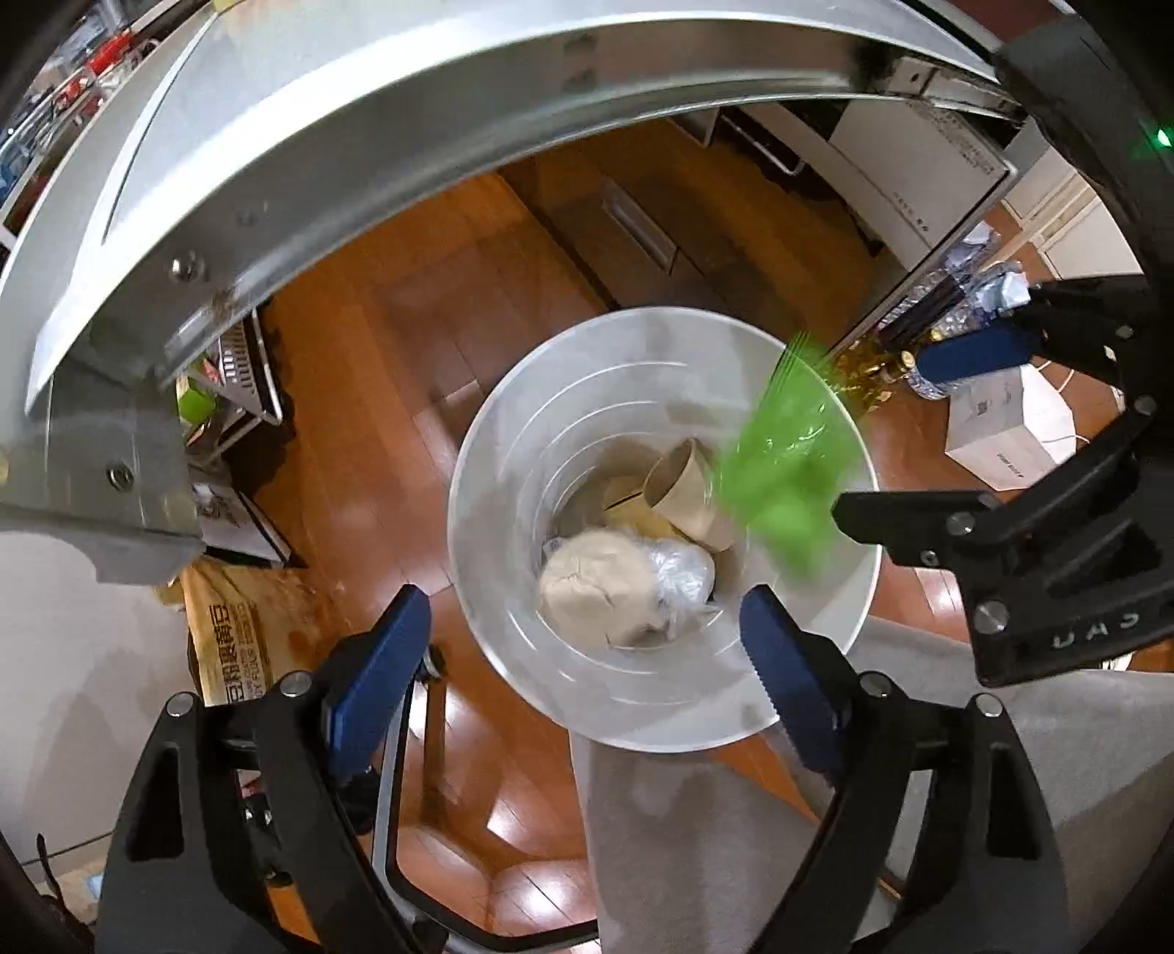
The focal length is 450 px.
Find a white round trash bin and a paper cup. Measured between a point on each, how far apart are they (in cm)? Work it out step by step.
White round trash bin: pixel (596, 402), depth: about 34.9 cm
Paper cup: pixel (679, 488), depth: about 36.7 cm
Gap across the image: about 9.6 cm
Depth gap = 36.7 - 34.9 = 1.8 cm
Total distance = sqrt(gap across the image^2 + depth gap^2) = sqrt(9.6^2 + 1.8^2) = 9.8 cm
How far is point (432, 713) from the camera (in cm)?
68.1
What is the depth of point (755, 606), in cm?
10.2
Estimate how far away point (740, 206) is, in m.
0.348
